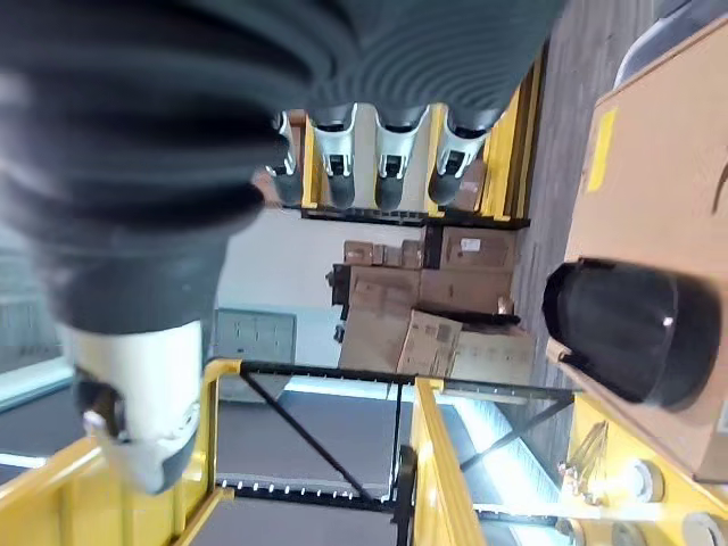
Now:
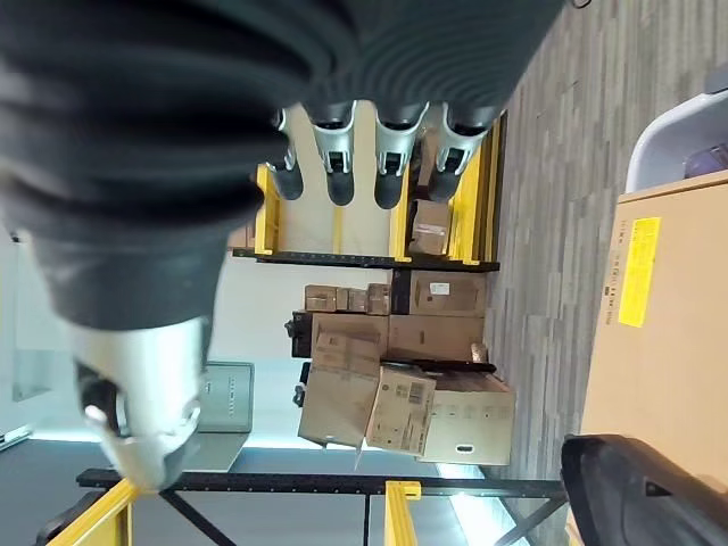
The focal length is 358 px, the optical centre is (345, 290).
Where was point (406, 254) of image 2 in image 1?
[440, 209]
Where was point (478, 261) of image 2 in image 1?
[509, 216]
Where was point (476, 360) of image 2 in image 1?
[501, 312]
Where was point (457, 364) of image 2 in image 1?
[484, 316]
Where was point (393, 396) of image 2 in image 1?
[422, 334]
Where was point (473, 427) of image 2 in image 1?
[494, 367]
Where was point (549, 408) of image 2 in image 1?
hidden
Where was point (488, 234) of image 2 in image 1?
[521, 192]
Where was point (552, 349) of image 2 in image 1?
hidden
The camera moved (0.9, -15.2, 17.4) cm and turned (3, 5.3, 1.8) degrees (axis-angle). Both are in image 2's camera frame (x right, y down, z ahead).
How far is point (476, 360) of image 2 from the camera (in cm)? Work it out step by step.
Same point in image 1: (501, 312)
Lens distortion: small
With the camera's turn undone = (501, 312) rotated by (-3, -5.3, -1.8) degrees = (464, 326)
Disparity in y = 326 - 360 = -34 px
Pixels from centre = 326 - 290 = 36 px
Depth = (focal length * move down - pixels from centre * move ahead) / disparity = (358 * (-15.2) - 36 * 17.4) / (-34) = (-5441.6 - 626.4) / (-34) = -6068 / (-34) = 178.5 cm
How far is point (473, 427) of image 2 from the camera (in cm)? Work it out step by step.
Same point in image 1: (494, 367)
Lens distortion: small
With the camera's turn undone = (494, 367) rotated by (-3, -5.3, -1.8) degrees = (461, 380)
Disparity in y = 380 - 427 = -47 px
Pixels from centre = 380 - 290 = 90 px
Depth = (focal length * move down - pixels from centre * move ahead) / disparity = (358 * (-15.2) - 90 * 17.4) / (-47) = (-5441.6 - 1566) / (-47) = -7007.6 / (-47) = 149.1 cm
